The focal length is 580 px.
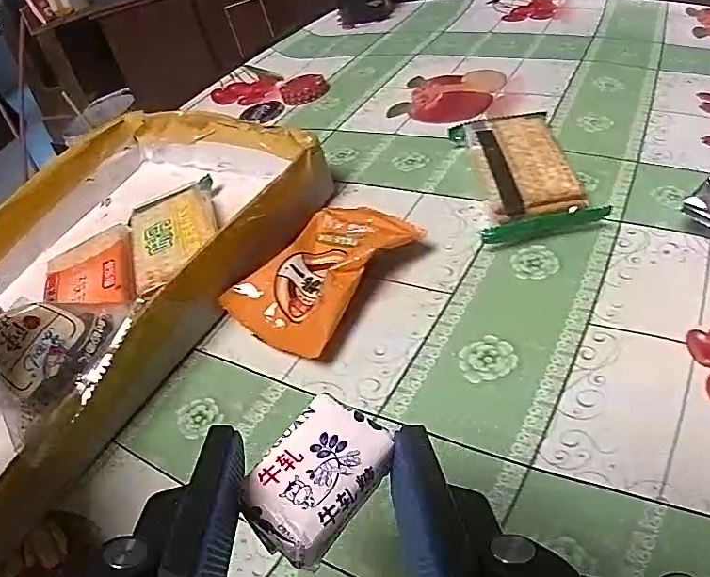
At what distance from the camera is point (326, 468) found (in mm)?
110

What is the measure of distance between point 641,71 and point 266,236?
0.983 ft

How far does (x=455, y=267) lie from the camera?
0.861ft

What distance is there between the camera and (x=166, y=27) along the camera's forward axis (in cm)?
142.0

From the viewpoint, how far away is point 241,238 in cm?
26.9

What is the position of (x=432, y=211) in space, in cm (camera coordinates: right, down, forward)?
(4.1, -4.0, 29.8)

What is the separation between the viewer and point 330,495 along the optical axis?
106 mm

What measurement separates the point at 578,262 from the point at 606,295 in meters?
0.02

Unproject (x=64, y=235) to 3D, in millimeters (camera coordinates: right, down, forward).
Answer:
(-204, -38, 372)

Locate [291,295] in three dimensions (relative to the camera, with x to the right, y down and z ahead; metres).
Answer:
(-0.028, 0.003, 0.258)

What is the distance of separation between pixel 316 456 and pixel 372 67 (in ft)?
1.37

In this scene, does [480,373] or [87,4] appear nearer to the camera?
[480,373]

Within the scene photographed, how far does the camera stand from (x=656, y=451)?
0.562 ft

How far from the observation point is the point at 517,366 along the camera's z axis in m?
0.21

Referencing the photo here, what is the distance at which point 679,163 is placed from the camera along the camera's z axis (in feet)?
0.92

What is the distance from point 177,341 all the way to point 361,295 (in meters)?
0.09

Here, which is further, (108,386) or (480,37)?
(480,37)

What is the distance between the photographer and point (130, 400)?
0.767 feet

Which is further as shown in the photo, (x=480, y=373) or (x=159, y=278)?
(x=159, y=278)

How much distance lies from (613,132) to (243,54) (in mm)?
1339

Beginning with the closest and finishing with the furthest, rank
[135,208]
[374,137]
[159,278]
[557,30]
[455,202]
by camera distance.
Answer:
1. [159,278]
2. [455,202]
3. [135,208]
4. [374,137]
5. [557,30]

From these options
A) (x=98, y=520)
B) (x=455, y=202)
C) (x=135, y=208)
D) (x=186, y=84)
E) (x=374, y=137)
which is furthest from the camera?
(x=186, y=84)

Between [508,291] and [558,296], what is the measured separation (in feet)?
0.07
